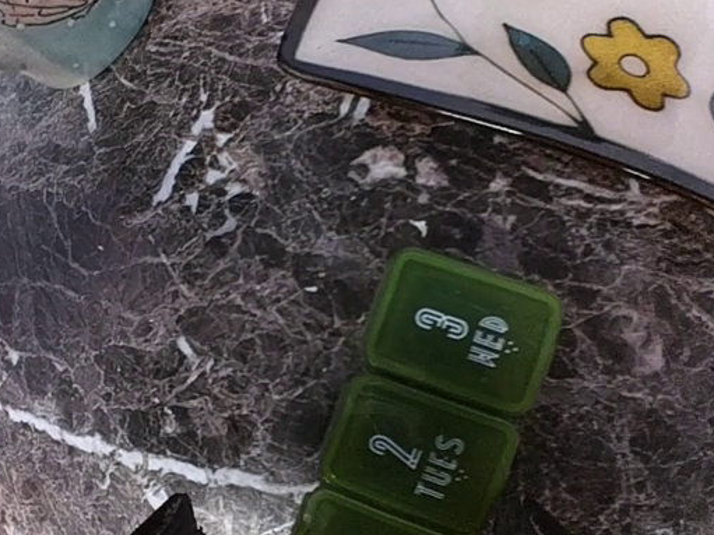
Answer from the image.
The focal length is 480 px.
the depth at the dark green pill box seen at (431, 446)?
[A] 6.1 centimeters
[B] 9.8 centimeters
[B]
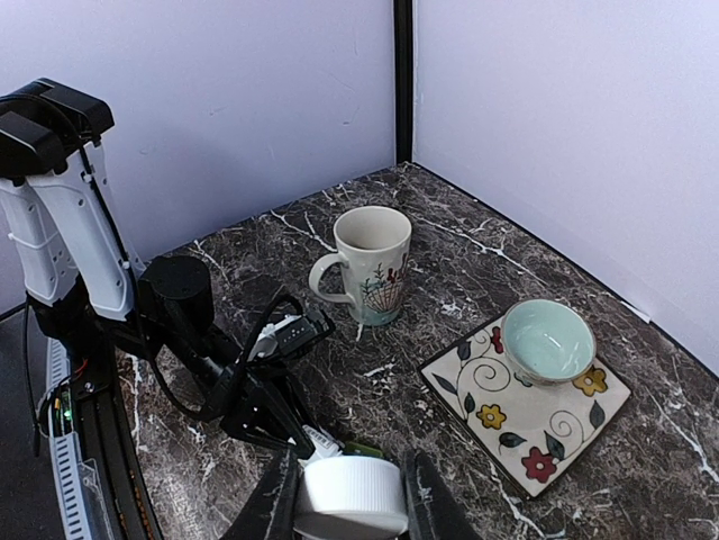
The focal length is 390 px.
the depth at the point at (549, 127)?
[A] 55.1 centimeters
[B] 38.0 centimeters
[A]
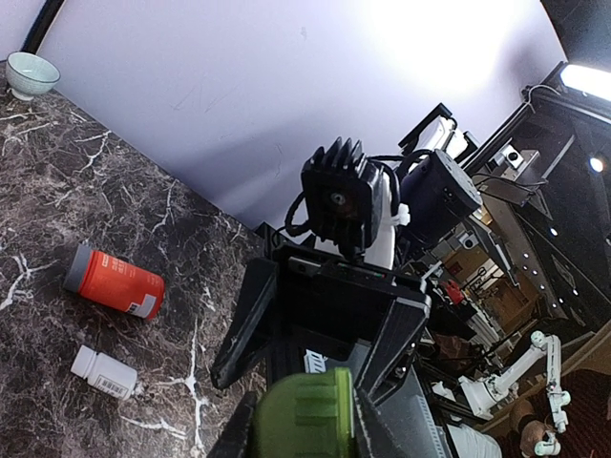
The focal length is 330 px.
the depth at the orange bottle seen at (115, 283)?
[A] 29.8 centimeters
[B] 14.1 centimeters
[A]
